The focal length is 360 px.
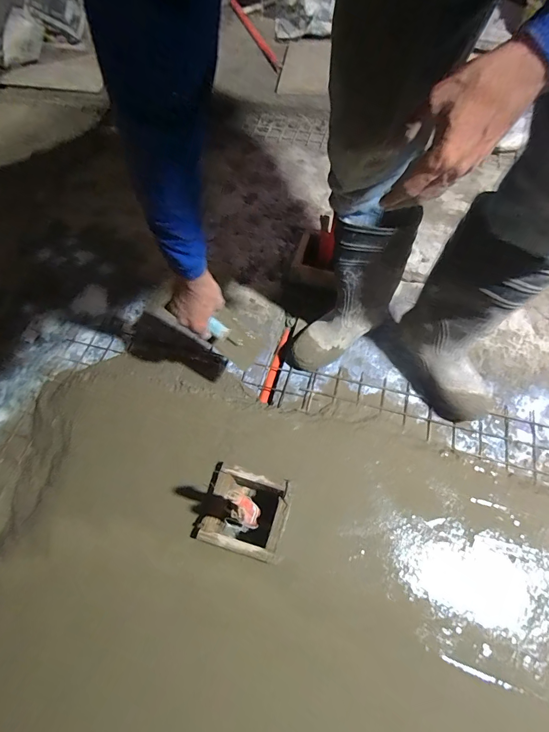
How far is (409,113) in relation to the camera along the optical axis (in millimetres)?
464

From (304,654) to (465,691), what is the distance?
10.71 inches

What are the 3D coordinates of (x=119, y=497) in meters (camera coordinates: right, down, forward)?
(-0.317, 0.269, 0.736)

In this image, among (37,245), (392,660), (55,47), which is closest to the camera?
(392,660)

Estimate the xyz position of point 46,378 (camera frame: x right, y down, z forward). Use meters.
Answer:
(-0.593, 0.032, 0.933)

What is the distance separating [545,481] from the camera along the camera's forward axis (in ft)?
2.450

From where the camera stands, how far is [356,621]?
633 mm

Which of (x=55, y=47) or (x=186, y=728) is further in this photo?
(x=55, y=47)

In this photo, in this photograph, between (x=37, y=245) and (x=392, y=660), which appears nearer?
(x=392, y=660)

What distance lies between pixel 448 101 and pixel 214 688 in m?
0.841

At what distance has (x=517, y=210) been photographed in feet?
1.642

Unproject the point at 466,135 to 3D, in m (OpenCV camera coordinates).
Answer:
(0.183, -0.219, 0.342)

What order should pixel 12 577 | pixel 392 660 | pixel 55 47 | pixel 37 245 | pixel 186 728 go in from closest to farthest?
1. pixel 186 728
2. pixel 392 660
3. pixel 12 577
4. pixel 37 245
5. pixel 55 47

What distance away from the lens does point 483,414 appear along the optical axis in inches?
32.64

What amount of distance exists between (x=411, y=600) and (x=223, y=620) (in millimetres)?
339

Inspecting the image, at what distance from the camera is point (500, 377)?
0.870m

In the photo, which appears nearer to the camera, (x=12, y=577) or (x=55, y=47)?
(x=12, y=577)

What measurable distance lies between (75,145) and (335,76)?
4.493 ft

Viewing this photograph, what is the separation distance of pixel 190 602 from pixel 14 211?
4.560 ft

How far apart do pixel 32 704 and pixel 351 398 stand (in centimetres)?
79.2

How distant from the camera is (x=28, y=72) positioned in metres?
1.570

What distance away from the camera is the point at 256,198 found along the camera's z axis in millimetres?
1237

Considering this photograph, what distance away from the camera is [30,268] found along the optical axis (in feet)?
3.731
